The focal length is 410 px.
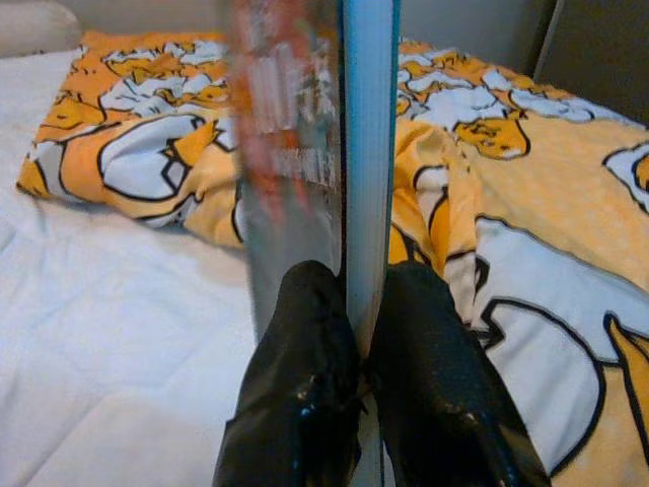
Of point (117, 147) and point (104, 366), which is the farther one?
point (117, 147)

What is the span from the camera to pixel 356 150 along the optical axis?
0.212 ft

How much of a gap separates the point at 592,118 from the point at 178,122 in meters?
0.612

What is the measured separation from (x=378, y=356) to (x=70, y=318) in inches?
13.21

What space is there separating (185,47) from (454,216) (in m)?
0.931

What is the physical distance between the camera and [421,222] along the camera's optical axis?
0.356m

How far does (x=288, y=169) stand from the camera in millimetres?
128

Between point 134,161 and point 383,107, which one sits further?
point 134,161

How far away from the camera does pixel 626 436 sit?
0.802 feet

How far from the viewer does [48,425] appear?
0.269 m

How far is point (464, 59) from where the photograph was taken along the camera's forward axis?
932 millimetres

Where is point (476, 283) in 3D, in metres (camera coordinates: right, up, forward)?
(0.106, -0.031, 0.286)

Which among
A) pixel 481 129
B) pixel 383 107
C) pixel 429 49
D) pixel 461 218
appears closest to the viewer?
pixel 383 107

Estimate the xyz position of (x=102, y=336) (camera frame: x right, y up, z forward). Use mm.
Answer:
(-168, -74, 314)

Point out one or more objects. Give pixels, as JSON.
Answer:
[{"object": "book", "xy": [325, 152]}]

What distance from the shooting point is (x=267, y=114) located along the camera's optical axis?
0.432 feet

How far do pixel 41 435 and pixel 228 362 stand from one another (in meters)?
0.123

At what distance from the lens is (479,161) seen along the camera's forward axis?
51.7 centimetres
